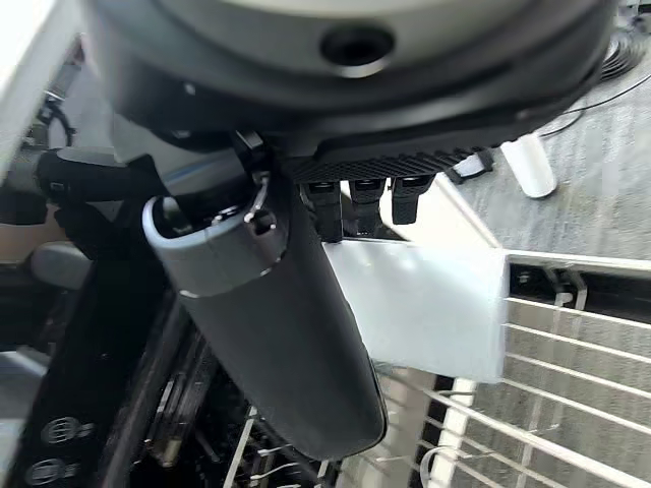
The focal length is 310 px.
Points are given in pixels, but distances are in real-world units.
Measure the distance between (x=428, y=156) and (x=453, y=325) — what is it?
0.080 metres

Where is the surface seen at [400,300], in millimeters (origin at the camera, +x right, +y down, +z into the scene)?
(32, 19, 129)

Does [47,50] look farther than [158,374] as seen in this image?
No

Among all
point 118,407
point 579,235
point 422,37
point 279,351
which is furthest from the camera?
point 579,235

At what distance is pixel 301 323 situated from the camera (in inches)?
2.75

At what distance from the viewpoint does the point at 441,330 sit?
0.402ft

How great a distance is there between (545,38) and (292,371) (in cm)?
7.7

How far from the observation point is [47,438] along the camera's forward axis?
130 mm

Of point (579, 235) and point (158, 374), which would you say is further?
point (579, 235)

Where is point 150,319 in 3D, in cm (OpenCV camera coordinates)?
(-8.9, 3.3, 15.6)

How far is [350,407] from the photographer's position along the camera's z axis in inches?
3.49

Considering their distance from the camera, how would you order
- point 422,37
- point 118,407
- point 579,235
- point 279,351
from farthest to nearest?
1. point 579,235
2. point 118,407
3. point 279,351
4. point 422,37

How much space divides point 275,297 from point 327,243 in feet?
0.262

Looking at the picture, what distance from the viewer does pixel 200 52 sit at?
0.132 ft

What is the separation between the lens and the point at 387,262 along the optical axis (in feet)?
0.435

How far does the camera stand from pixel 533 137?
49.5 centimetres

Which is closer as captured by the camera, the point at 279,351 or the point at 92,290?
the point at 279,351

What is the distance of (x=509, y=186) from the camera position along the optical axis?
65.3 centimetres

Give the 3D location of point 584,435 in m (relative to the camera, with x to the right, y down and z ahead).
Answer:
(0.207, 0.143, 0.239)

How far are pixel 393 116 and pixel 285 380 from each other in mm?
63

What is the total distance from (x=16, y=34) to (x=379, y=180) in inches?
5.75

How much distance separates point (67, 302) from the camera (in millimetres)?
130
